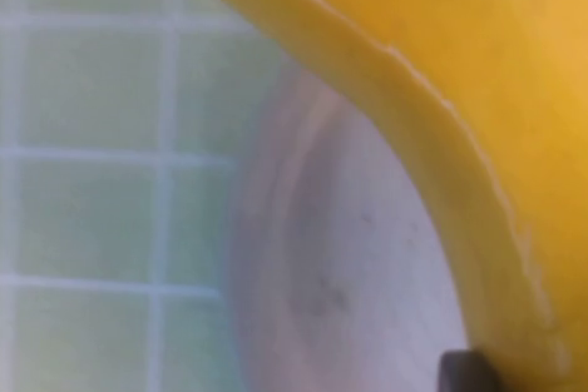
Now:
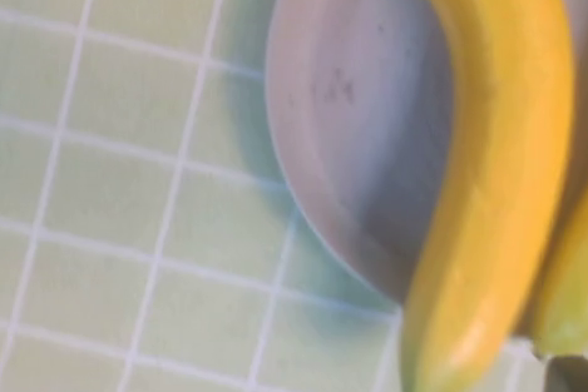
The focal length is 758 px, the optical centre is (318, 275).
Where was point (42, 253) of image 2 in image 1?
out of view
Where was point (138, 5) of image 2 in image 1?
[60, 236]
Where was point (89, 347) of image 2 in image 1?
out of view
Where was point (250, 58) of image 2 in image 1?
[209, 277]
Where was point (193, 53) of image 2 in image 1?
[139, 282]
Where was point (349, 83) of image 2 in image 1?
[340, 292]
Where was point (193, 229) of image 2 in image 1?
out of view
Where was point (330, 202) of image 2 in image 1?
out of view
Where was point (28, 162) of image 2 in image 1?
out of view
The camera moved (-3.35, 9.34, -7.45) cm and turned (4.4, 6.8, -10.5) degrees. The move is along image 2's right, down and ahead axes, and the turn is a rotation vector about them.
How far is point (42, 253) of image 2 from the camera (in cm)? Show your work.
In image 1: out of view, so can't triangulate
Depth ≈ 30.6 cm
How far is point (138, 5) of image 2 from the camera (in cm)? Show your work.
In image 1: (60, 236)
Lens distortion: small
Without the rotation = (60, 236) rotated by (-4.4, -6.8, 10.5) degrees = (-37, 237)
Disparity in y = 237 - 5 = 232 px
Pixels from centre = 237 - 275 = -38 px
Depth = (focal length · move down - pixels from centre · move ahead) / disparity = (758 · 9.34 - (-38) · (-7.45)) / 232 = (7079.72 - 283.1) / 232 = 6796.62 / 232 = 29.3 cm
